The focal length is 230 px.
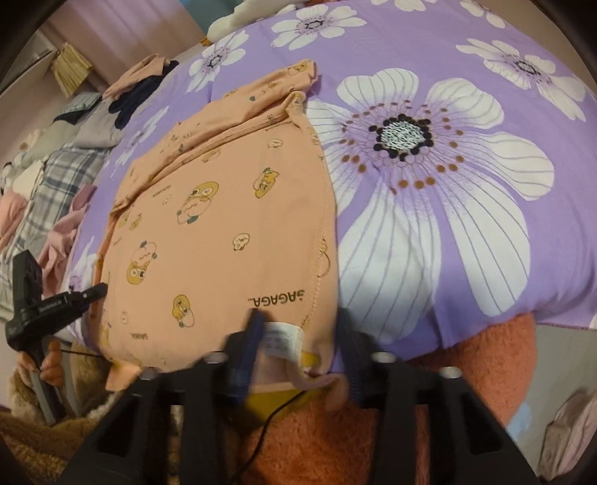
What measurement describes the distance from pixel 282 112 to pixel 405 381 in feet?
0.732

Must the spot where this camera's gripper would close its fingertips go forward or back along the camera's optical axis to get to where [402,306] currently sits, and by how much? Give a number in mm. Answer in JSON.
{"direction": "back", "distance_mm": 30}

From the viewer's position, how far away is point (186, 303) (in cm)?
14.7

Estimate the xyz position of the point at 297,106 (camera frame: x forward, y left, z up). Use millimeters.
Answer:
(182, 0, 139)

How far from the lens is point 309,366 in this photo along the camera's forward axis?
4.02 inches

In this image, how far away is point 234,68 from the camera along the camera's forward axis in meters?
0.381

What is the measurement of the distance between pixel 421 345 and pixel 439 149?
119 millimetres

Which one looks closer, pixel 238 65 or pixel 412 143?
pixel 412 143

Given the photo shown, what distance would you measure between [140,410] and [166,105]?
0.785 m

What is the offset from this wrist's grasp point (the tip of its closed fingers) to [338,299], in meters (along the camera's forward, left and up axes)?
(-0.017, -0.019, 0.015)

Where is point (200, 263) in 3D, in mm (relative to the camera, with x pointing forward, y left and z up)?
(153, 69, -6)

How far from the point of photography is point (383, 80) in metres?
0.174

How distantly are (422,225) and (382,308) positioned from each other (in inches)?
1.88

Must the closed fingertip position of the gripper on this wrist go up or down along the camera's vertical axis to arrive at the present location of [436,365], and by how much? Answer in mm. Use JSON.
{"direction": "down", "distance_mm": 21}

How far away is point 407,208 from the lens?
11.3 centimetres

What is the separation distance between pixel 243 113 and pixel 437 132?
0.210m

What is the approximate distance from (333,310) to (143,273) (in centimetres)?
17.4

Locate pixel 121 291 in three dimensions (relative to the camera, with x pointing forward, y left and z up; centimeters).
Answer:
(18.6, 18.2, -3.7)

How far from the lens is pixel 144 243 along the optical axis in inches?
7.69

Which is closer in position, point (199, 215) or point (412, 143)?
point (412, 143)

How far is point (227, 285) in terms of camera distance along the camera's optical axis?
0.138m

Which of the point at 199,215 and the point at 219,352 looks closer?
the point at 219,352

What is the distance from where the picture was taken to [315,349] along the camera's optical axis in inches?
4.15

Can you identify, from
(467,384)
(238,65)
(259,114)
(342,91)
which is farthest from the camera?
(238,65)

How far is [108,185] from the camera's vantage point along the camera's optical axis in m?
0.435

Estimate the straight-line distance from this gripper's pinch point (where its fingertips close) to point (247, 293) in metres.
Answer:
0.034

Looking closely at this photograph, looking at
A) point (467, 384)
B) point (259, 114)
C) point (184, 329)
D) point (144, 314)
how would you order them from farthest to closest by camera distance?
point (259, 114), point (144, 314), point (184, 329), point (467, 384)
